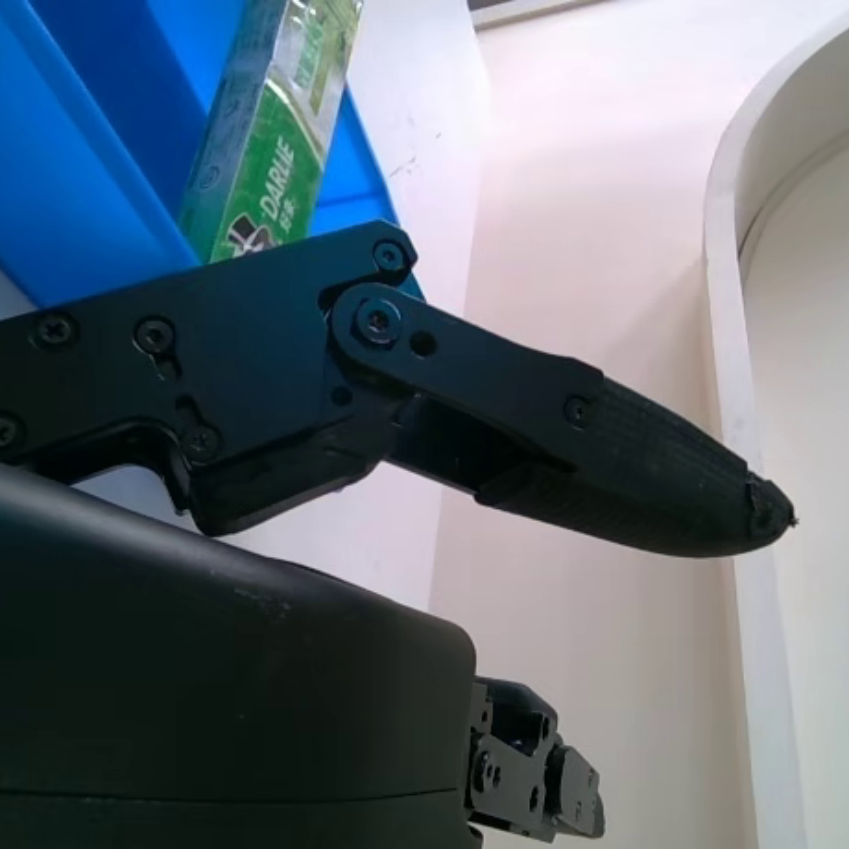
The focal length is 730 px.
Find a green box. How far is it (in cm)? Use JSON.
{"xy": [266, 157], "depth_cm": 23.5}
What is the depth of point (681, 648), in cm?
73.4
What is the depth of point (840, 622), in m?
0.70
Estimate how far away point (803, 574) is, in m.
0.73
